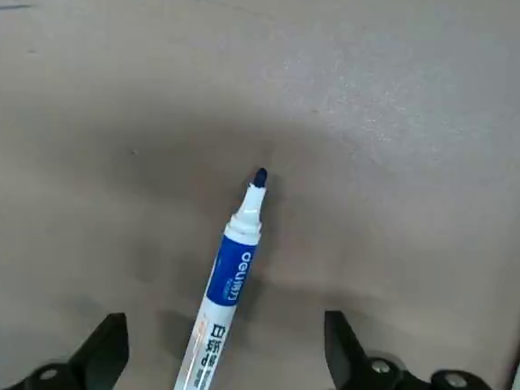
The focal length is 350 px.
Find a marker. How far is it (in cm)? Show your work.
Position in the image: (220, 303)
Endpoints: (206, 284), (239, 295)
Size in pixels = sqrt((239 - 206)^2 + (295 - 284)^2) = 35 px
Real size ≈ 1.4 cm
Distance = focal length * real size / size in pixels = 350 * 1.4 / 35 = 14.0 cm
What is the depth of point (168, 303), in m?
0.16
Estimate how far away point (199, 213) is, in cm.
15.1
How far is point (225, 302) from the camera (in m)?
0.14
